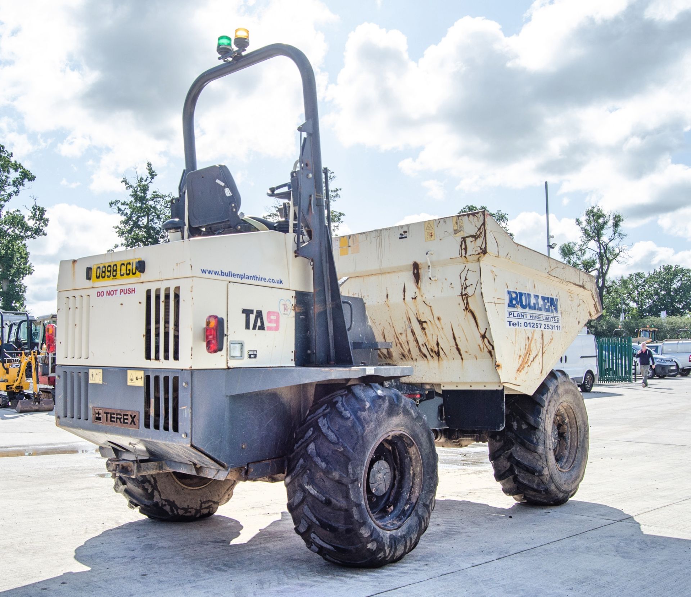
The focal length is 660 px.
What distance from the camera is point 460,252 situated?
5711 millimetres

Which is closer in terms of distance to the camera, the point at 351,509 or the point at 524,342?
the point at 351,509

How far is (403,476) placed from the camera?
15.7ft

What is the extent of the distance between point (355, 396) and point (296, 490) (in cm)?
72

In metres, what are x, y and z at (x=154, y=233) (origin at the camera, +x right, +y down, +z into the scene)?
(-8.47, -2.89, 29.25)

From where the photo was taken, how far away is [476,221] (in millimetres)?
5668

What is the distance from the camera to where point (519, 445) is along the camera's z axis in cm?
625

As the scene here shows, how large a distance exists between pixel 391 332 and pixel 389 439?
68.7 inches

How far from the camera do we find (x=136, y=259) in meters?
4.34

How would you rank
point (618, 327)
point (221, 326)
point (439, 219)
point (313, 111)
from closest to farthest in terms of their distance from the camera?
point (221, 326)
point (313, 111)
point (439, 219)
point (618, 327)

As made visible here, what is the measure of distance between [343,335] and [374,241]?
171 centimetres

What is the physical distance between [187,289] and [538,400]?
3838mm

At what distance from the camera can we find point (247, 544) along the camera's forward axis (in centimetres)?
511

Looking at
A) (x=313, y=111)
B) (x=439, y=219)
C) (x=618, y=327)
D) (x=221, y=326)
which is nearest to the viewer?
(x=221, y=326)

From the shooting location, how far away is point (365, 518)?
420 cm

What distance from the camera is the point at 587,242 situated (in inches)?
2655

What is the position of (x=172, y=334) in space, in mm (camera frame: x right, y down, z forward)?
(-1064, 221, 4059)

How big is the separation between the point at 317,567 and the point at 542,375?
123 inches

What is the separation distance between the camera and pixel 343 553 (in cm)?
421

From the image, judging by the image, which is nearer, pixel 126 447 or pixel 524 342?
pixel 126 447

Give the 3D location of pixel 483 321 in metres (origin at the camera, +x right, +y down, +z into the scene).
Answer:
(1.20, 0.20, 5.72)

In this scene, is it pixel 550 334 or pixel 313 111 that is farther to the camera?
pixel 550 334

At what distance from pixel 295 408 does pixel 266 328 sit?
65 centimetres
